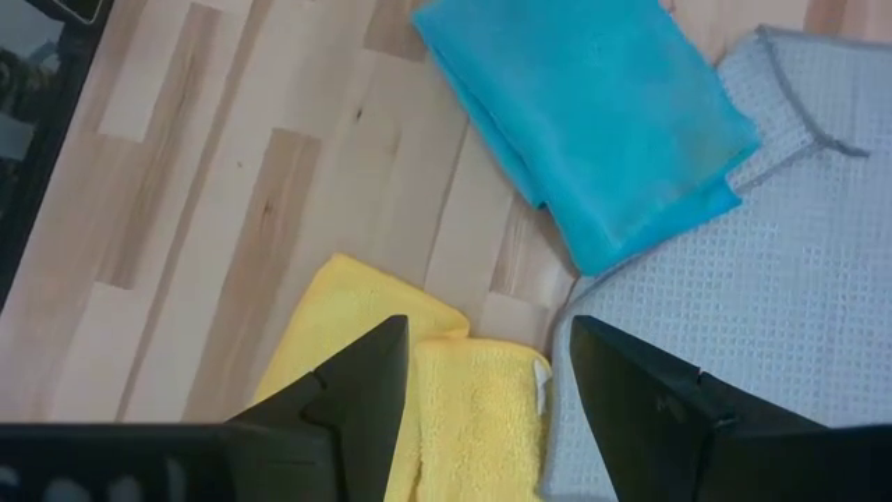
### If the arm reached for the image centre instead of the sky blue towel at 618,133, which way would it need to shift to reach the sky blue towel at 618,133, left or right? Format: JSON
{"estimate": "right"}

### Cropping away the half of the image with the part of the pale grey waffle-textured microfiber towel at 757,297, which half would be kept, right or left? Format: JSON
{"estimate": "left"}

